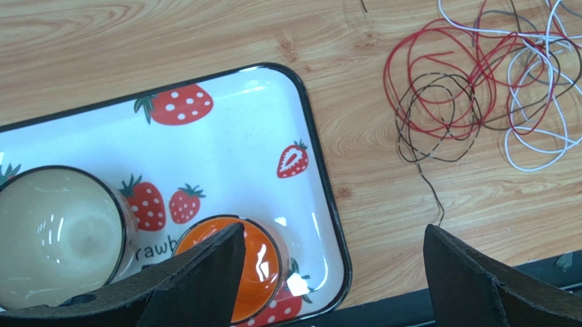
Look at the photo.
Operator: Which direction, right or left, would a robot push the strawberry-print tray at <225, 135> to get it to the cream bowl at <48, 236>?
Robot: left
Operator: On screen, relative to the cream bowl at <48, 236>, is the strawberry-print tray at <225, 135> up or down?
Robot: up
